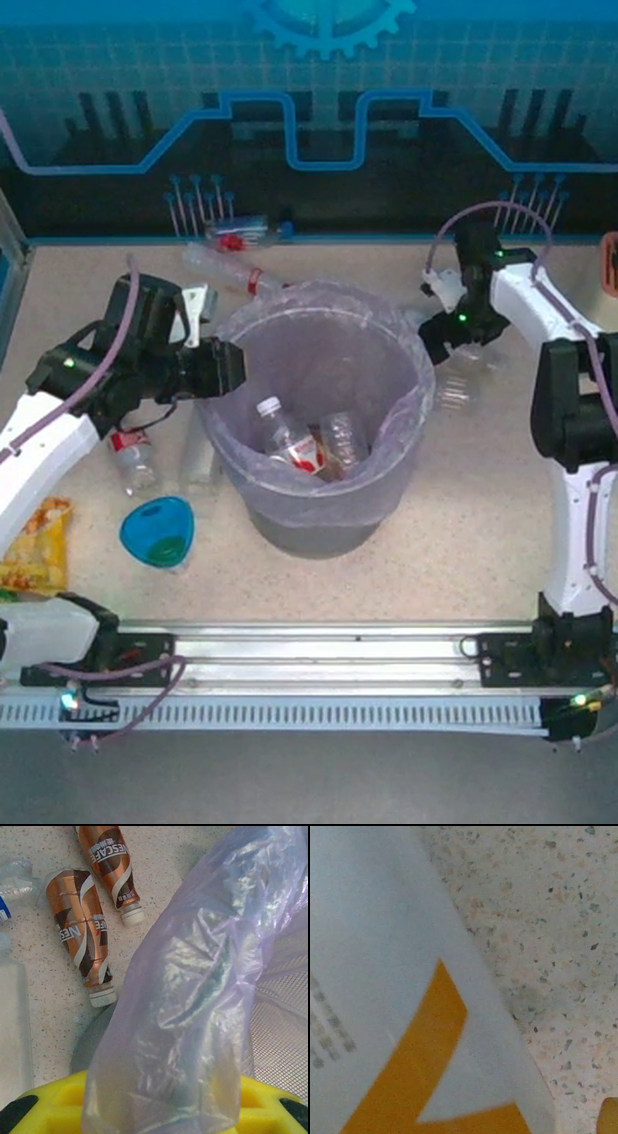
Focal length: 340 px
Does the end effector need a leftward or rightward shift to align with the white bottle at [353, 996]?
Left
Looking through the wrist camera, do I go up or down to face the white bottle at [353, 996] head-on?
Up
